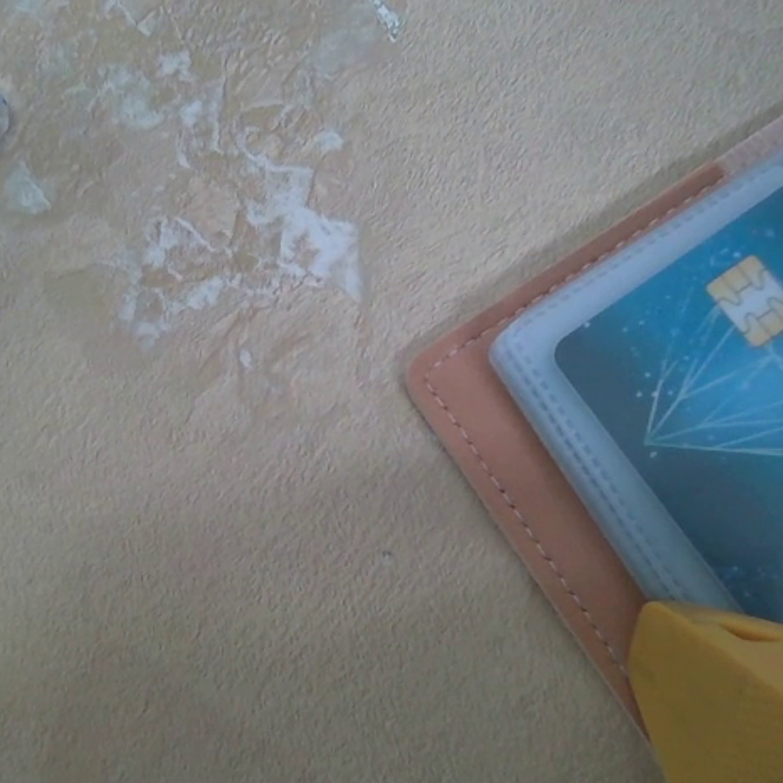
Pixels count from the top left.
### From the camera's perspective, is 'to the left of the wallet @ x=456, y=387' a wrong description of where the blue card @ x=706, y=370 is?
Yes.

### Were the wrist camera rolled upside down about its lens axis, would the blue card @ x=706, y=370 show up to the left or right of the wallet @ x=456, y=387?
Left.

